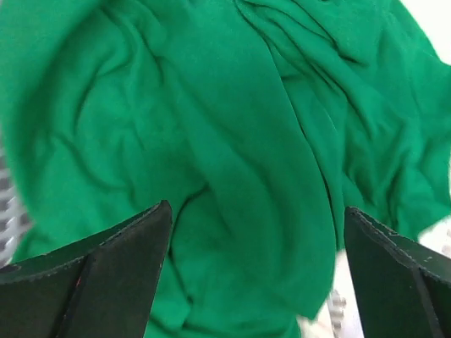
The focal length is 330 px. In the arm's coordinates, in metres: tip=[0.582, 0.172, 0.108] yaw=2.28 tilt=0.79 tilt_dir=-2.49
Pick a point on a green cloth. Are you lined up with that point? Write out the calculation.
Green cloth: at (266, 99)
Spot straight below the gripper: (256, 207)
Error right in the image ≈ 0.005 m
Error up in the image ≈ 0.051 m
Image right, in the arm's axes = (cos(yaw), sin(yaw)) = (cos(2.28), sin(2.28)) = (-0.651, 0.759)
Image up, in the arm's axes = (-sin(yaw), cos(yaw)) = (-0.759, -0.651)
Move = error right * image right + error up * image up = 0.005 * (-0.651, 0.759) + 0.051 * (-0.759, -0.651) = (-0.042, -0.029) m
Target = tip + move = (0.582, 0.172) + (-0.042, -0.029) = (0.540, 0.143) m
Length of the move = sqrt((-0.042)^2 + (-0.029)^2) = 0.051 m
Lined up (within 0.02 m)? 0.051 >= 0.02, so no
